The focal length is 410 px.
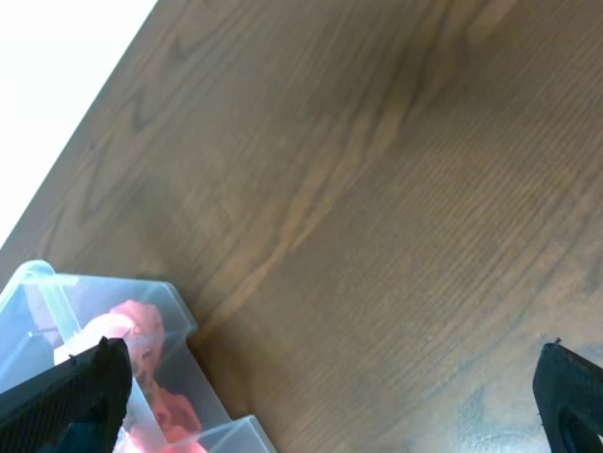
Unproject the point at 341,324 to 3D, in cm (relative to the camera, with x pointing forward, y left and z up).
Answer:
(34.5, -3.4, -8.2)

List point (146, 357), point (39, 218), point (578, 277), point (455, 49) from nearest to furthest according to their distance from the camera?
point (578, 277) < point (455, 49) < point (146, 357) < point (39, 218)

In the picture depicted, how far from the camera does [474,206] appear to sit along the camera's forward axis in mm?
295

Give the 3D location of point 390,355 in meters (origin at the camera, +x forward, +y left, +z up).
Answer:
(0.321, -0.071, -0.103)

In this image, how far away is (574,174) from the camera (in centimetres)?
26.2

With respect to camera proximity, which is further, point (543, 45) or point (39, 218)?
point (39, 218)

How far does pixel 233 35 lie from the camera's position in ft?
1.401

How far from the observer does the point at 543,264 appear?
0.269 m

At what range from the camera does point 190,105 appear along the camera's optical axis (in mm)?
452

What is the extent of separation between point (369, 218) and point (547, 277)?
0.138 metres

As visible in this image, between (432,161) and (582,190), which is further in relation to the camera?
(432,161)

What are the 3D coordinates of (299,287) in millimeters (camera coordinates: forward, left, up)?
(367, 1, -54)

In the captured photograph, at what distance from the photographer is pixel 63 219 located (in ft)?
1.812

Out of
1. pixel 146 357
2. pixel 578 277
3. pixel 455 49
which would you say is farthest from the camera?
pixel 146 357

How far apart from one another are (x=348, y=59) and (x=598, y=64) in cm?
19.1

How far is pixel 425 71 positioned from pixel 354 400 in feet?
0.901

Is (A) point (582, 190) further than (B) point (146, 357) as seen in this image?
No

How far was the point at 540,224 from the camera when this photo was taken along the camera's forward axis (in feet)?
0.888

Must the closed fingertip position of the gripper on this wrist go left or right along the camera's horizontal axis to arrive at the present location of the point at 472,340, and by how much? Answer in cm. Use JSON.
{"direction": "right", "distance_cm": 11.9}

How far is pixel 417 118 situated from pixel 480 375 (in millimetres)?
201

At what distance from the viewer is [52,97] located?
504 mm

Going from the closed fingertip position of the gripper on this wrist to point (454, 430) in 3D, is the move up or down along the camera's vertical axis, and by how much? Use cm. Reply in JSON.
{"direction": "down", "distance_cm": 11.7}

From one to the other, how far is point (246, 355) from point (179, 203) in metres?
0.177

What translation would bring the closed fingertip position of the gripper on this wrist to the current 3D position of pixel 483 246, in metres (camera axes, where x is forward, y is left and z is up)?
(0.195, -0.126, 0.020)

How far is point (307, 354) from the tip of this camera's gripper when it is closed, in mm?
276

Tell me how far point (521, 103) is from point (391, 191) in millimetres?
115

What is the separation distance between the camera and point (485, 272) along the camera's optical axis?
288mm
